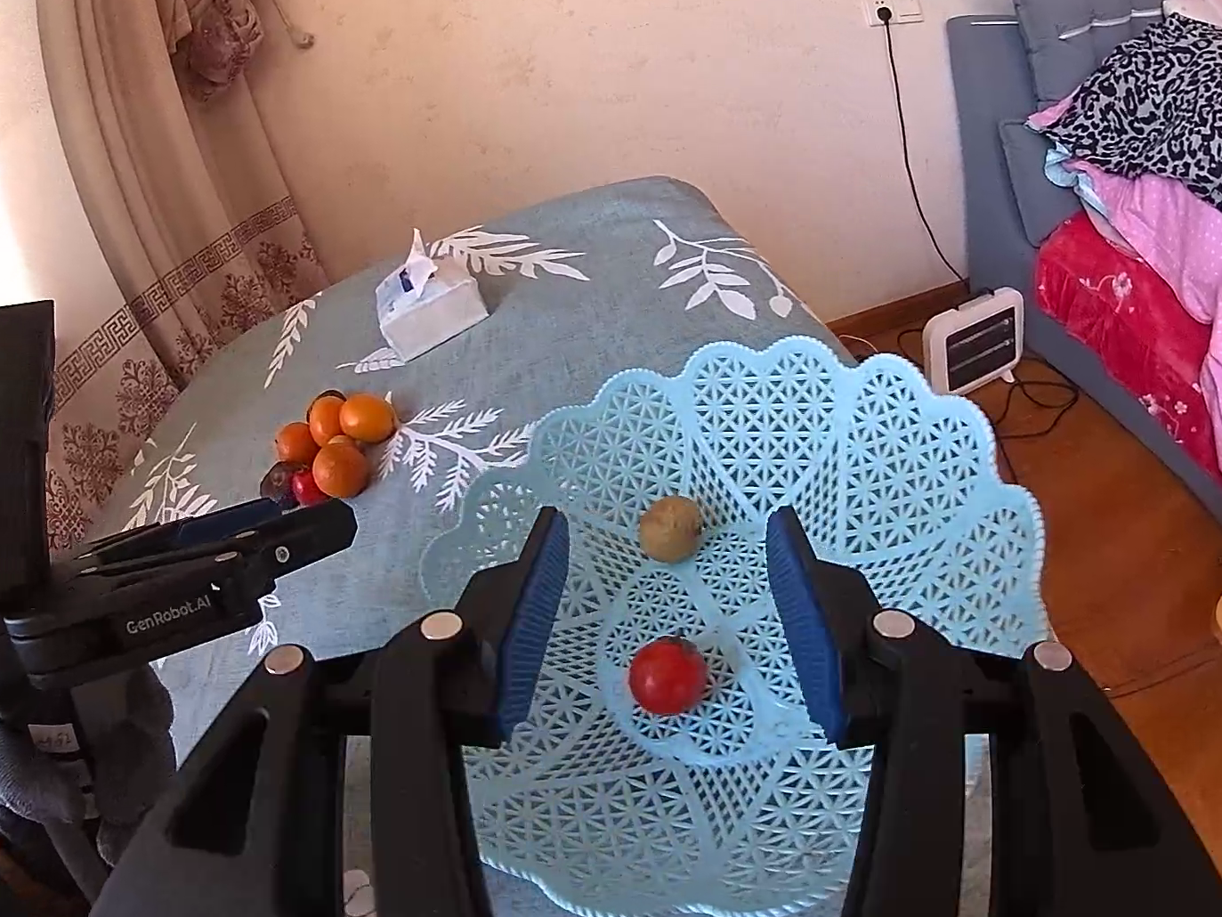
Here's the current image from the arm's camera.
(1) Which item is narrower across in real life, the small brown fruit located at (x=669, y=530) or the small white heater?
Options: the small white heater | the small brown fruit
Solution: the small brown fruit
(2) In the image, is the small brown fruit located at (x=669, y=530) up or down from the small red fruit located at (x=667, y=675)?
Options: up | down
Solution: up
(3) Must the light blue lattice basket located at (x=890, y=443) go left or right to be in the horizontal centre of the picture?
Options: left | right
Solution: left
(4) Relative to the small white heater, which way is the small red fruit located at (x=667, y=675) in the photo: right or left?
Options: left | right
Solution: left
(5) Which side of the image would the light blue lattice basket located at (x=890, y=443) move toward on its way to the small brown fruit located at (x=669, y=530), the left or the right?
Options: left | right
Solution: left
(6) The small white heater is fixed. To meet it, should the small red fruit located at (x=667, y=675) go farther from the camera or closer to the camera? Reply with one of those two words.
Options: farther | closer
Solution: farther
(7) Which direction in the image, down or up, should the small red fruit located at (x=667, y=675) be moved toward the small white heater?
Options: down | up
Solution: up
